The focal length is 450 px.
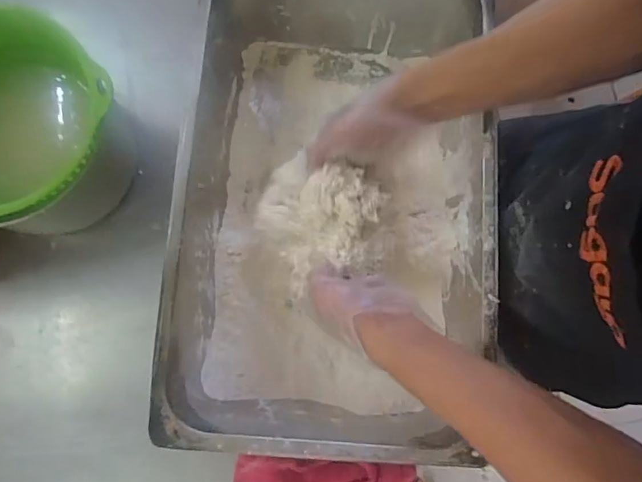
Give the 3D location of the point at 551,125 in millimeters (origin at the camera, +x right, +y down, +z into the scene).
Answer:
(243, -122, 479)

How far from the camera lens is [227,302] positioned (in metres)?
0.579

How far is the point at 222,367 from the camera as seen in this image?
0.557 metres

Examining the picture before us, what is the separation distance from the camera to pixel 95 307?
2.034ft

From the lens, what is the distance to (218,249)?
576 mm

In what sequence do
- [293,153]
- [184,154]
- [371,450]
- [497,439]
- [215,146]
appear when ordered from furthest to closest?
[293,153] > [215,146] > [184,154] > [371,450] > [497,439]

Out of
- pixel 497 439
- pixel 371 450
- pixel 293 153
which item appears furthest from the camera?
pixel 293 153

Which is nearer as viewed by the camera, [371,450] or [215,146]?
[371,450]

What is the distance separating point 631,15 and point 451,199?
0.831 ft

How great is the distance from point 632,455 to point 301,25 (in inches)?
22.78

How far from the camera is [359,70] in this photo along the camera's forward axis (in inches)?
25.39

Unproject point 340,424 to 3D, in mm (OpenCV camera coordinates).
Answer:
(20, 193, 481)

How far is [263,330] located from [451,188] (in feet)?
0.982

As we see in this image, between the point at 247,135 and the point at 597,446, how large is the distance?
0.514 m

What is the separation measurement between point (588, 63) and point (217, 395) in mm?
509

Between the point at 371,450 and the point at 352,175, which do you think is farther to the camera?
the point at 352,175

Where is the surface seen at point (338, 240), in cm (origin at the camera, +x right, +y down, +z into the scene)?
(1.8, 0.0, 47.1)

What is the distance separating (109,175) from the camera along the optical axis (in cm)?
59.4

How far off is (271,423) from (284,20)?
49.9 cm

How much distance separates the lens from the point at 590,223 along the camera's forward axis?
0.296 meters

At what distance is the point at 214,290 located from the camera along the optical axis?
0.575m

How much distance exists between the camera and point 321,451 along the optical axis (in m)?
0.423
